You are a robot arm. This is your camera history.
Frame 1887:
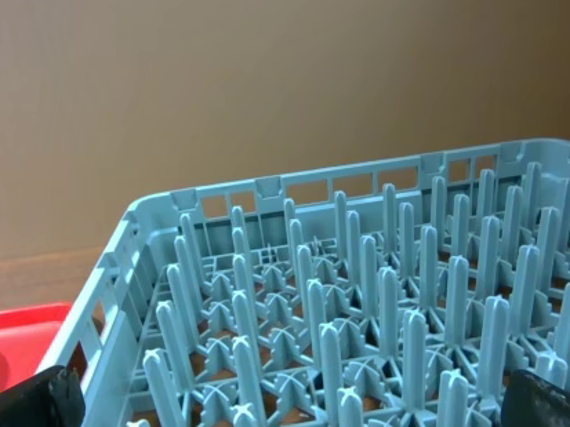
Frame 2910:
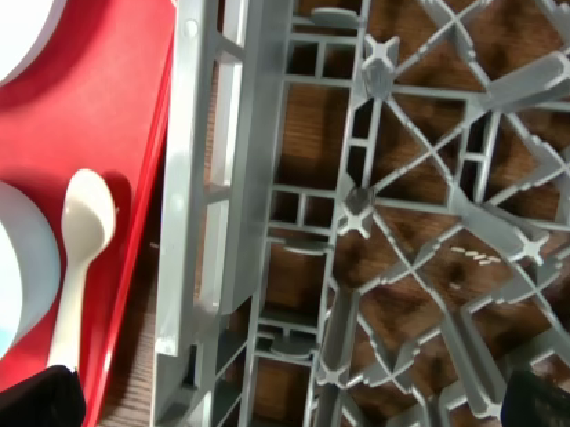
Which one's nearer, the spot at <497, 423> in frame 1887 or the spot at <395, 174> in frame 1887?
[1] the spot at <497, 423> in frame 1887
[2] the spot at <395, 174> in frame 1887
[1]
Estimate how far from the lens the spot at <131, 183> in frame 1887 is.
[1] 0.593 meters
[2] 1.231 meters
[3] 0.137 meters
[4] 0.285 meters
[1]
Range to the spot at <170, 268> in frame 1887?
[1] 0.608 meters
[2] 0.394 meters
[2]
